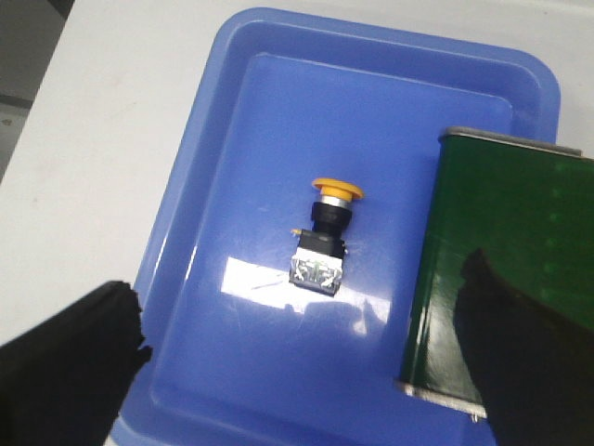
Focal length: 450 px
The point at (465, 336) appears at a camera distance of 102 millimetres.
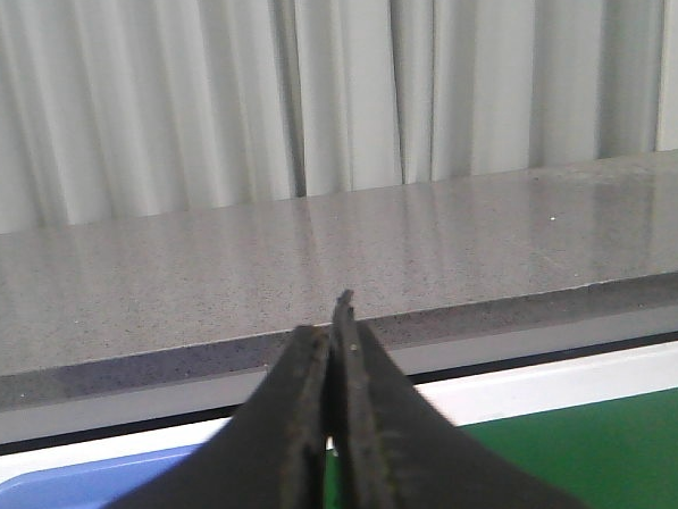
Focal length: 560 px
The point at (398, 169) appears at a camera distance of 1236 millimetres.
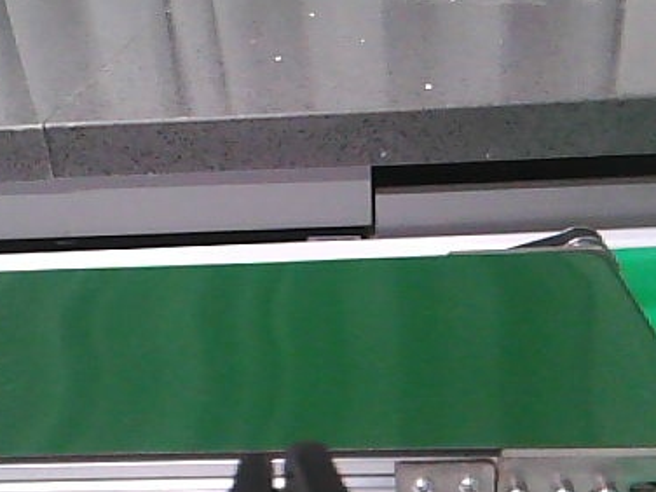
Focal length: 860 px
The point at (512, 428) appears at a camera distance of 304 millimetres.
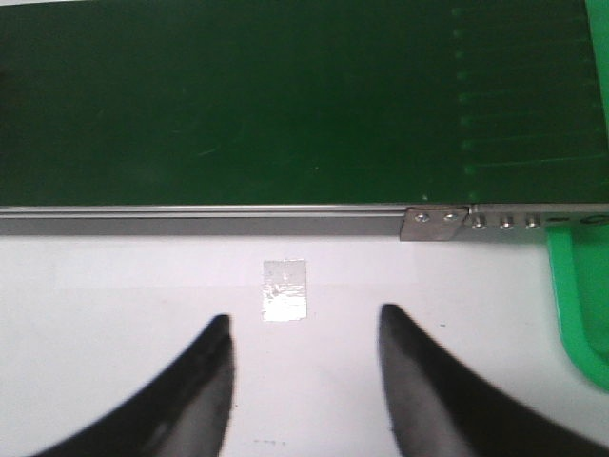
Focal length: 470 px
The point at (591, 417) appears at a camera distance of 287 millimetres.
